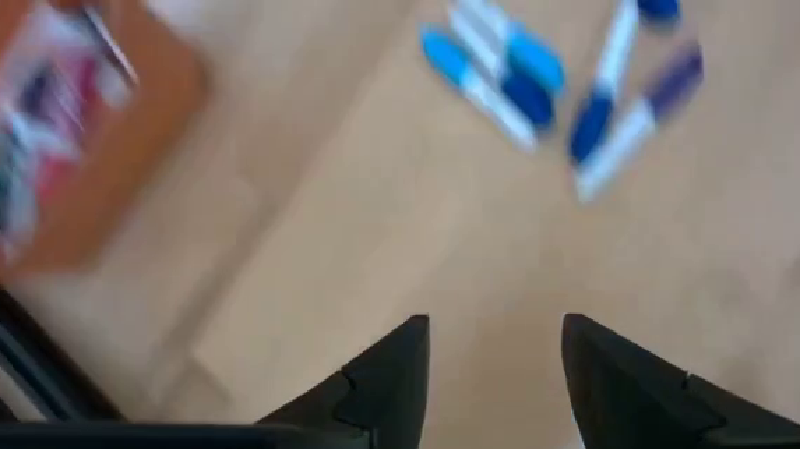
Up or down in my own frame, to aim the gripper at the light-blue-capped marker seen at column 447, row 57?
To aim directly at the light-blue-capped marker seen at column 447, row 57, the end effector must shift, in its own frame, up.

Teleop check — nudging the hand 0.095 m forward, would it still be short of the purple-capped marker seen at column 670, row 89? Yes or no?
yes

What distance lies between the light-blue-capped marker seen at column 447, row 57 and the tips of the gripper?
The Euclidean distance from the gripper fingertips to the light-blue-capped marker seen at column 447, row 57 is 0.179 m.

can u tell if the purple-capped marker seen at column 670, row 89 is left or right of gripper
Relative to the gripper, the purple-capped marker seen at column 670, row 89 is on the right.

